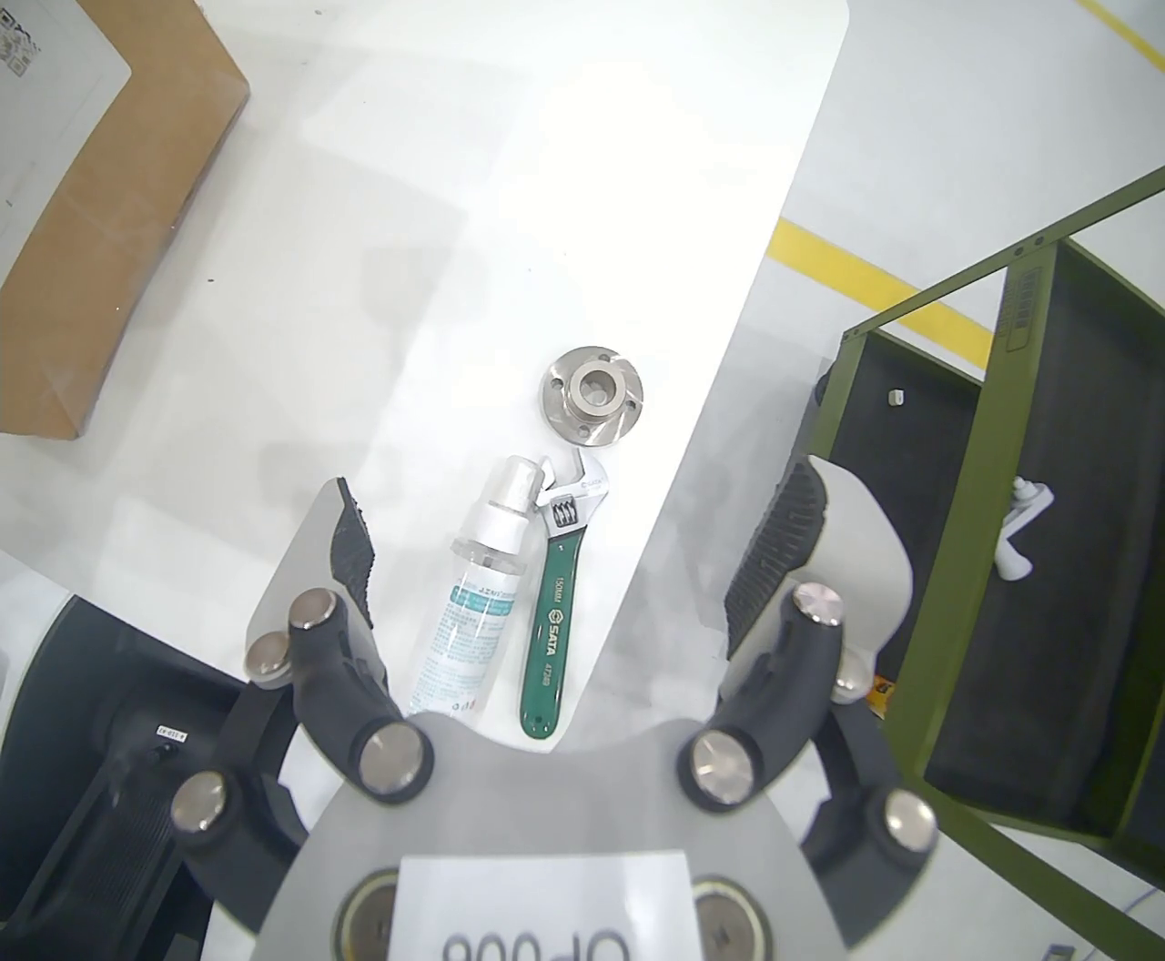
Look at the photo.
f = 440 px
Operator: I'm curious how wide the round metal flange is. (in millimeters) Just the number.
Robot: 57
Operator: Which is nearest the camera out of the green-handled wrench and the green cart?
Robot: green-handled wrench
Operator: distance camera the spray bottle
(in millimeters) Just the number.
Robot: 205
